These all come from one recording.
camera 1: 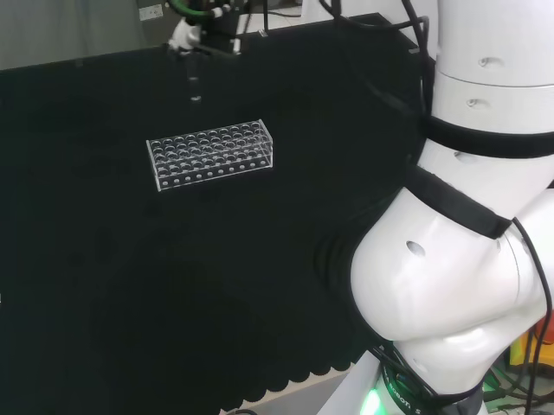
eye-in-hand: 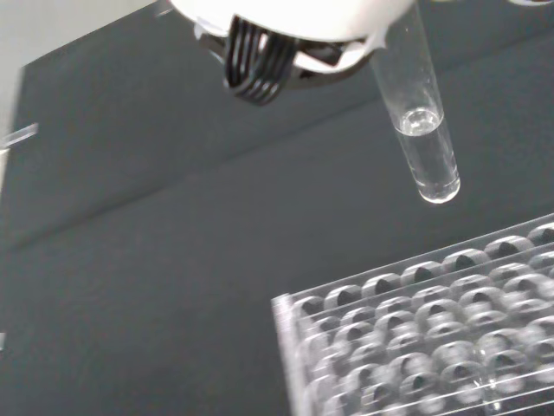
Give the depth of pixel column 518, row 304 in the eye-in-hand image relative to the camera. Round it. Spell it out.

thirty-four centimetres

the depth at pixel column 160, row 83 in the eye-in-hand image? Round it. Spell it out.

sixty-one centimetres

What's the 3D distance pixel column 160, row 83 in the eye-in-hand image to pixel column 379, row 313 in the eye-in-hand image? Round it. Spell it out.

thirty-nine centimetres

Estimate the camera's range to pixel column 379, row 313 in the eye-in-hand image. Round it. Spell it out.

thirty-seven centimetres

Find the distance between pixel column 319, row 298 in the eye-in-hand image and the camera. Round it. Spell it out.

thirty-nine centimetres

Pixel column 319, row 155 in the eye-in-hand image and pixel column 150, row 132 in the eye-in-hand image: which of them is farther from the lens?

pixel column 150, row 132 in the eye-in-hand image

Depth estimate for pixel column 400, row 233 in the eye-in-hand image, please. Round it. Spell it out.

forty centimetres

